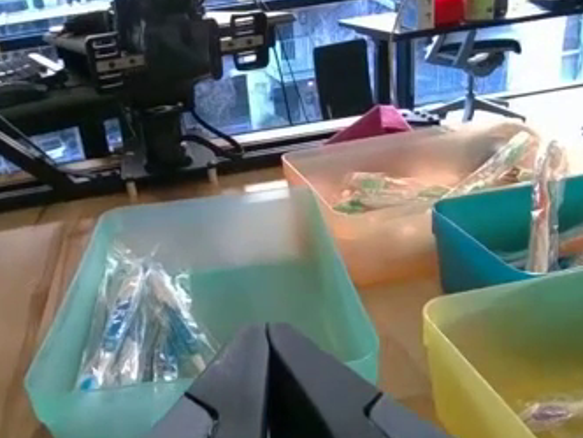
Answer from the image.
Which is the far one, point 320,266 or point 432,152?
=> Point 432,152 sits farther back.
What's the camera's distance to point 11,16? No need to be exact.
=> 3248 millimeters.
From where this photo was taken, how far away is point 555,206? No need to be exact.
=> 436 millimeters from the camera.
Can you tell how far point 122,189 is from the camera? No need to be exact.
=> Maybe 726 millimeters.
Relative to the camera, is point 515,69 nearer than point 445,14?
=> no
